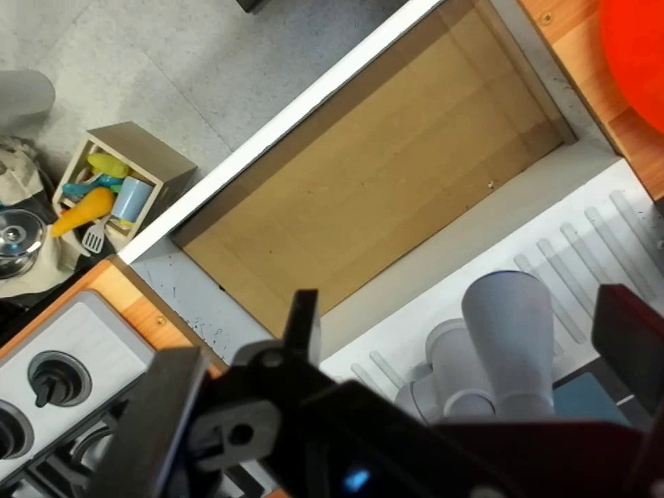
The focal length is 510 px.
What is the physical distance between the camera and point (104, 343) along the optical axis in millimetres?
396

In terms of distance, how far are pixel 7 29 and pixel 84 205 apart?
0.36m

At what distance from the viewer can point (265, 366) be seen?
111 mm

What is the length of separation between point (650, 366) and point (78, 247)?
3.151 feet

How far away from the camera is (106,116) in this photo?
37.89 inches

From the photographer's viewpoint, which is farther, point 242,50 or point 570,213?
point 242,50

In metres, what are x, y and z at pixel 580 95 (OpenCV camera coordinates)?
(0.152, -0.094, 0.299)

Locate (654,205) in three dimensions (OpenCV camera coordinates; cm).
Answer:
(20.5, -2.8, 30.7)

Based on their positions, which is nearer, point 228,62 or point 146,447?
point 146,447

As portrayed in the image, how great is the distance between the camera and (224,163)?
0.36m

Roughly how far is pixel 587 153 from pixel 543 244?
0.08 metres

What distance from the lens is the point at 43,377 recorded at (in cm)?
40.2

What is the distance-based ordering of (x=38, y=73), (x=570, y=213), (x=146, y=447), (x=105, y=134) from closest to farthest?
(x=146, y=447), (x=570, y=213), (x=105, y=134), (x=38, y=73)

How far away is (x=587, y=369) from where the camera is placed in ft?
1.13

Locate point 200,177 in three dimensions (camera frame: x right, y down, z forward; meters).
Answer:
(-0.244, -0.134, 0.973)

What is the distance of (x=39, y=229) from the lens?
91.9 cm

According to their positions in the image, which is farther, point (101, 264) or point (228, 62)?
point (228, 62)

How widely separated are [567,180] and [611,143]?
0.120ft

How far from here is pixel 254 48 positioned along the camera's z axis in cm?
88.4

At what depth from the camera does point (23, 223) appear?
2.997ft

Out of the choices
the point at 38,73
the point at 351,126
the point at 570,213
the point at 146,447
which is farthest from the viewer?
the point at 38,73

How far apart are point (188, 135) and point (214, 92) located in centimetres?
9.4

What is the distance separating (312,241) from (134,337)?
16.0 cm
